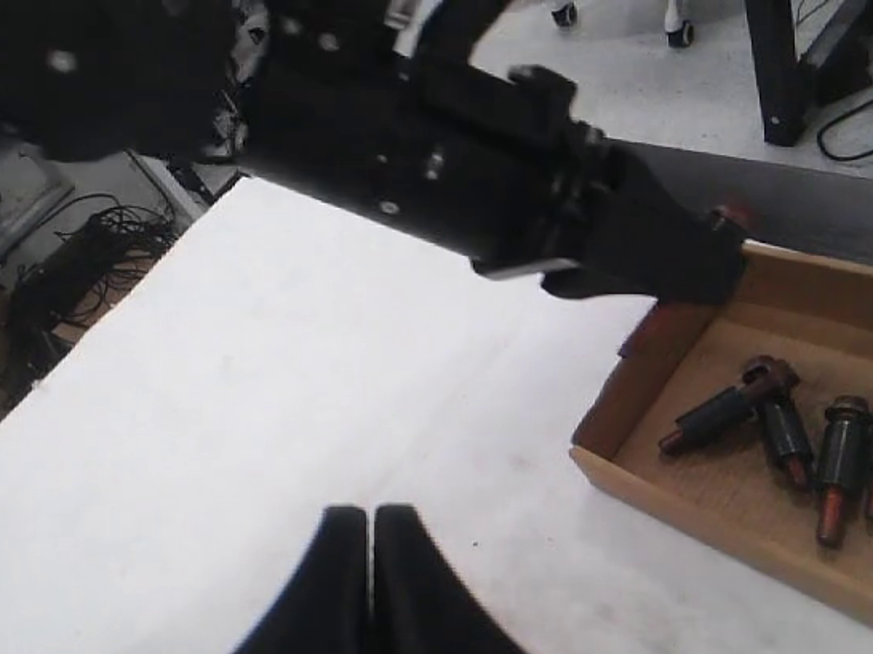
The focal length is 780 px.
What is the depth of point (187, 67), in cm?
22.5
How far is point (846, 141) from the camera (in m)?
1.44
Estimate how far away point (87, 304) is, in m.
1.94
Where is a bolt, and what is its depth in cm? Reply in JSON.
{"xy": [848, 432], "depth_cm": 36.9}
